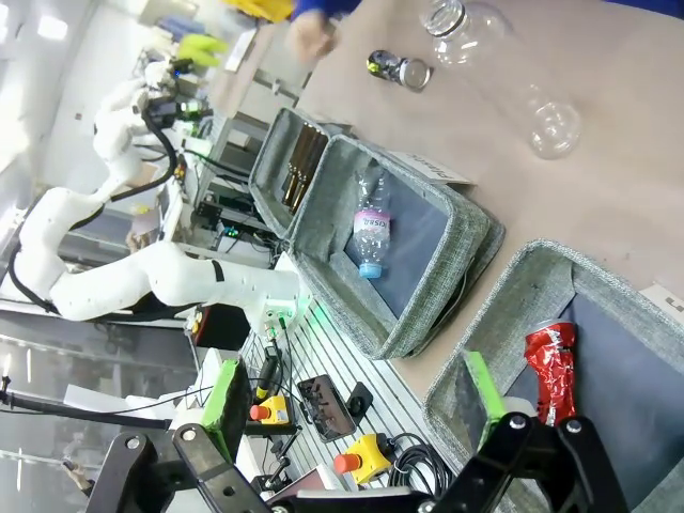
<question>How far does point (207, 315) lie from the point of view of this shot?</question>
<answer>7.4 ft</answer>
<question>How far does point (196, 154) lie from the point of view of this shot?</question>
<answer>6.9 ft</answer>
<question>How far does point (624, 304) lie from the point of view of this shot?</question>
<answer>1.0 ft</answer>
